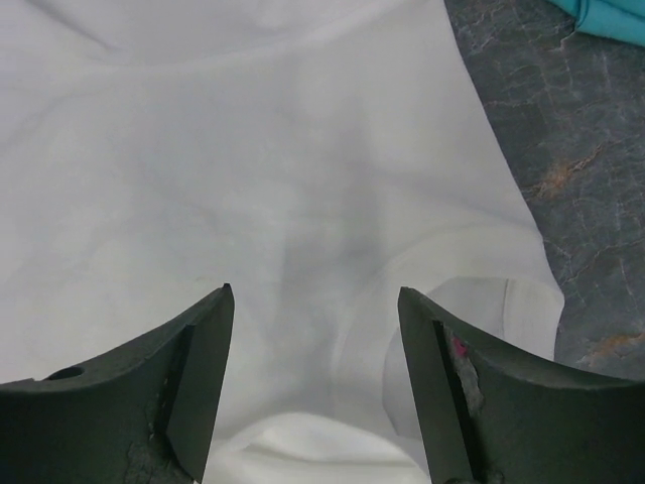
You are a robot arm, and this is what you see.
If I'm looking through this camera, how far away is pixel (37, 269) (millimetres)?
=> 205 mm
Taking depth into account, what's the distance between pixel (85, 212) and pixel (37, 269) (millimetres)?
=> 39 mm
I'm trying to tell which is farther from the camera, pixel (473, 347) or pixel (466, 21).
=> pixel (466, 21)
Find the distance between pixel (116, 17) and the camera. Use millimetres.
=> 204 mm
